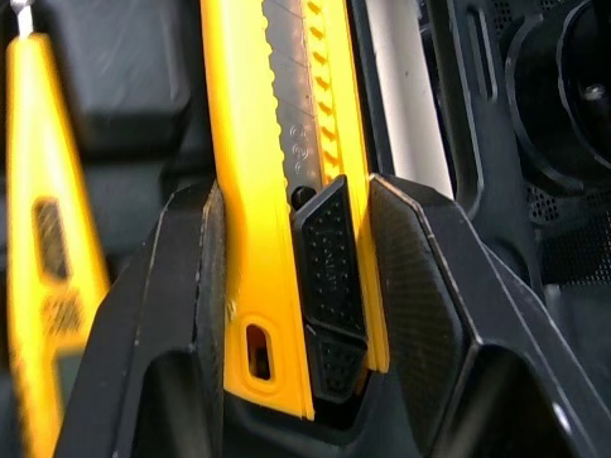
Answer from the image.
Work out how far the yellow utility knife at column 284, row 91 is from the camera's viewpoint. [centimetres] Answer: It's roughly 9.8 centimetres from the lens.
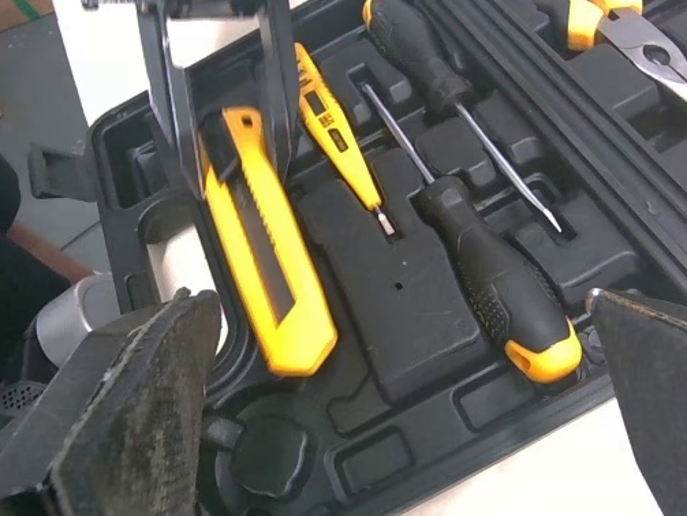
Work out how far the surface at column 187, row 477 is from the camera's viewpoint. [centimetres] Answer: It's roughly 8.1 centimetres from the lens.
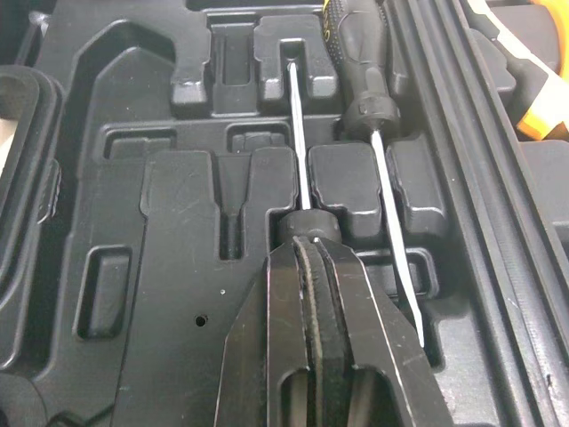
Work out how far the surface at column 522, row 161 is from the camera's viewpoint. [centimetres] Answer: It's roughly 11.1 centimetres from the lens.
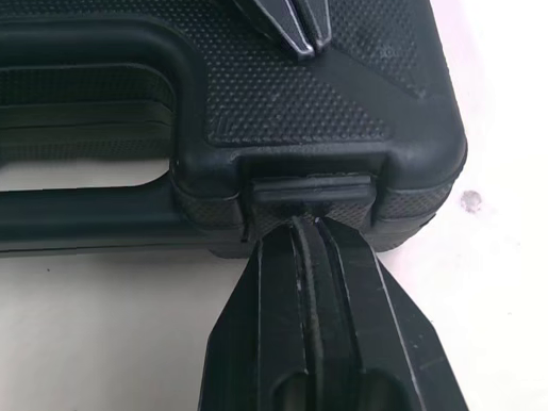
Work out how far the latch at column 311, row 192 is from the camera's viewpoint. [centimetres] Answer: It's roughly 9.0 centimetres from the lens.
